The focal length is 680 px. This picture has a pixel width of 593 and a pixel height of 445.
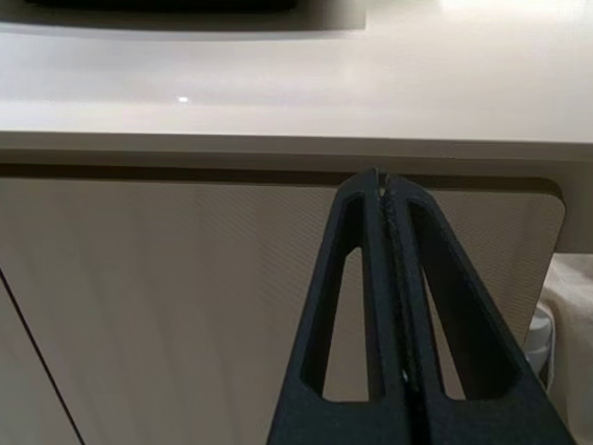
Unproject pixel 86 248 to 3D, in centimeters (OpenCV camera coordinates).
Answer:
(-15.1, 1.9, 50.0)

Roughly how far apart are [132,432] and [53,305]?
194 mm

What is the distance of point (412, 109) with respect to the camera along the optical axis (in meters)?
0.447

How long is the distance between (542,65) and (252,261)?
25.2 cm

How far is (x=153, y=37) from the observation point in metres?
0.527

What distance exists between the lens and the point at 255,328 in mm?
551

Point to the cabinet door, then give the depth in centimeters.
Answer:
[155,341], 57.1 centimeters

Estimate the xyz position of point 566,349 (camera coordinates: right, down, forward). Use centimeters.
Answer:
(29.3, 13.8, 73.1)

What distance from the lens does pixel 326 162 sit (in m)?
0.437

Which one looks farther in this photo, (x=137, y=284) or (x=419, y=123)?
(x=137, y=284)

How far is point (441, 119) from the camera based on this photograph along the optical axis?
0.437m

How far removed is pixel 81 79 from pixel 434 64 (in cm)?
24.8

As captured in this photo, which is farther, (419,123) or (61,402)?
(61,402)

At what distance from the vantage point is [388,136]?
0.425 metres

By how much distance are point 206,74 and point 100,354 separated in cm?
26.3

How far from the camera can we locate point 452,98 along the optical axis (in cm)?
45.4

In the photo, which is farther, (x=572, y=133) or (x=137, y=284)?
(x=137, y=284)

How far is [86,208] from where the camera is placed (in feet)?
1.552
